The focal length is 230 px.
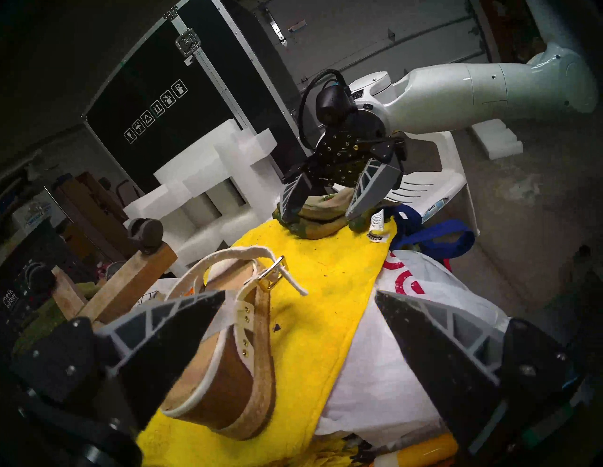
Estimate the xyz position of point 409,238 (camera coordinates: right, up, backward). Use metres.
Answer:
(0.118, -0.006, -0.246)

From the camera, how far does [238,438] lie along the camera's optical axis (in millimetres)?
136

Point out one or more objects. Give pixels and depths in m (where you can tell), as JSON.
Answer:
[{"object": "gold buckle", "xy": [272, 276]}, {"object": "green glove", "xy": [321, 222], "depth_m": 0.335}]

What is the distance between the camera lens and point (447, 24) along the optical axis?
83.59 inches

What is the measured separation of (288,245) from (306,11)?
3152mm

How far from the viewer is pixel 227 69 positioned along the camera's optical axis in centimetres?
94.4

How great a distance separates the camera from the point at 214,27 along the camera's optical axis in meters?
0.837

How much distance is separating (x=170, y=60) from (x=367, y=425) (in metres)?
1.382

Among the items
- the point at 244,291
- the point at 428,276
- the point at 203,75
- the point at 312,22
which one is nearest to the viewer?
the point at 244,291

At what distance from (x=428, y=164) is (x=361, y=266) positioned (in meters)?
1.855

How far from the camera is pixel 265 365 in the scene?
0.167 m

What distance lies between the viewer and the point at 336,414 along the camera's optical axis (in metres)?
0.134

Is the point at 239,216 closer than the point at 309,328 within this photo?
No

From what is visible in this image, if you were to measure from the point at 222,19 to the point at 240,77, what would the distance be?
0.853 feet

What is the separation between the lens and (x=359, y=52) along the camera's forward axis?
2437 millimetres

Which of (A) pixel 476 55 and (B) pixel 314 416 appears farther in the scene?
(A) pixel 476 55

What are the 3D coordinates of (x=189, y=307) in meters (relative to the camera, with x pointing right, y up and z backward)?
(-0.043, -0.029, -0.086)

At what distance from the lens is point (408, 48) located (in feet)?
7.734
